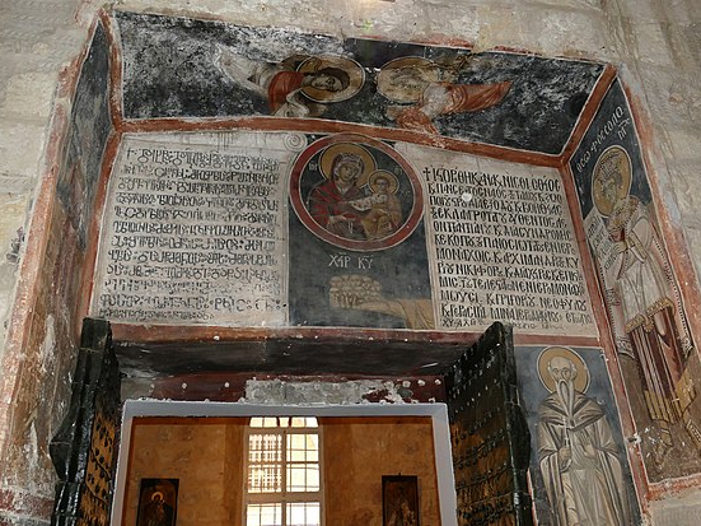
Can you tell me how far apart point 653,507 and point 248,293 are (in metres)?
2.17

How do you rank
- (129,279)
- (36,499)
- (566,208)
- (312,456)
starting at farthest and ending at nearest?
(312,456) → (566,208) → (129,279) → (36,499)

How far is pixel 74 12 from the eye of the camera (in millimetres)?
3158

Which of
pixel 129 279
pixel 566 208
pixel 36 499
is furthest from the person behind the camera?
pixel 566 208

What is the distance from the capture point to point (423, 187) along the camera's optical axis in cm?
393

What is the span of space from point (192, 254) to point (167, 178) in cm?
48

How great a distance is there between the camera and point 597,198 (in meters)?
3.80

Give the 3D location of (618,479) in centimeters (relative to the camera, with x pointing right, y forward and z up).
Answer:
(129, 334, -104)

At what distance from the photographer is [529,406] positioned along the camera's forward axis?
3.44 metres

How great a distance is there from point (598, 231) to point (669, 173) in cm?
59

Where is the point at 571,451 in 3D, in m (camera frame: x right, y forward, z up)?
(1.07, 3.37, -0.91)

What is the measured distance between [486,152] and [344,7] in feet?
4.01

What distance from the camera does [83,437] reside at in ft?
9.08

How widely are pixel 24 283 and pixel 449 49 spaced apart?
2232mm

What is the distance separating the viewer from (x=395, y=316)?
3495 mm

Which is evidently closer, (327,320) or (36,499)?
(36,499)

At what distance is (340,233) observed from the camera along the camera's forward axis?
12.2 ft

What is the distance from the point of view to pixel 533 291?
3.72 m

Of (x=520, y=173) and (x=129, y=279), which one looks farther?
(x=520, y=173)

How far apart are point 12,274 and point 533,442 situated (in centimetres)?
241

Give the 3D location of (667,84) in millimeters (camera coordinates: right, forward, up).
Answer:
(1611, 3530, 906)

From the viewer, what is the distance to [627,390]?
350 cm

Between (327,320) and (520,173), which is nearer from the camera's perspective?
(327,320)
